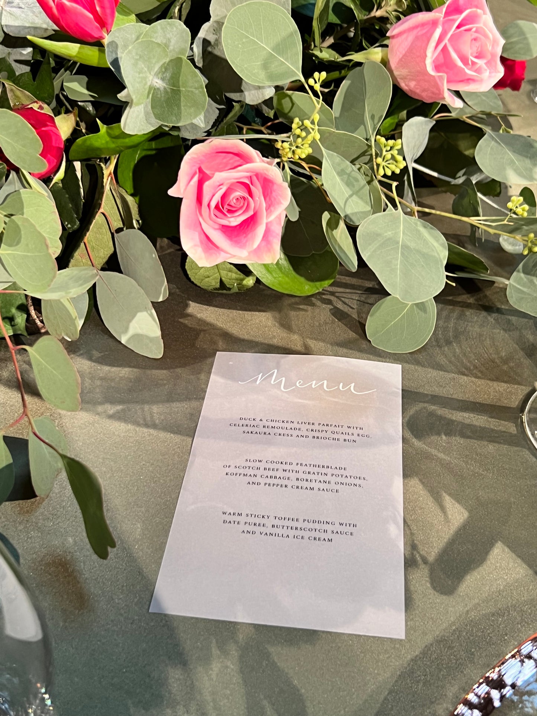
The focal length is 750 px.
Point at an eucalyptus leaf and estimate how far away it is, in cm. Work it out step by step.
Pixel: (90, 505)
Edge pixels: (73, 457), (107, 557)
Size in the image = √((107 − 73)² + (557 − 457)²) = 106 px
Physical size ≈ 6.4 cm
Distance = focal length × physical size / size in the image = 750 × 6.4 / 106 = 45.3 cm
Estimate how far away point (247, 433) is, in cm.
56.5
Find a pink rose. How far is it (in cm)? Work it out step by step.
Pixel: (230, 204)
Edge pixels: (214, 139), (244, 263)
Size in the image = √((244 − 214)² + (263 − 139)²) = 128 px
Physical size ≈ 8.5 cm
Distance = focal length × physical size / size in the image = 750 × 8.5 / 128 = 49.8 cm
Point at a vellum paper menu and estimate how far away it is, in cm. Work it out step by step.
Pixel: (292, 499)
Edge pixels: (271, 624), (318, 357)
Size in the image = √((318 − 271)² + (624 − 357)²) = 271 px
Physical size ≈ 18.8 cm
Distance = focal length × physical size / size in the image = 750 × 18.8 / 271 = 52.0 cm
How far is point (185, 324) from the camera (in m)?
0.645
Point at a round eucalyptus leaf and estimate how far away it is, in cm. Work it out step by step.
Pixel: (404, 255)
Edge pixels: (369, 217), (439, 291)
Size in the image = √((439 − 369)² + (291 − 217)²) = 102 px
Physical size ≈ 6.8 cm
Distance = focal length × physical size / size in the image = 750 × 6.8 / 102 = 50.0 cm
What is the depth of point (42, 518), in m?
0.523
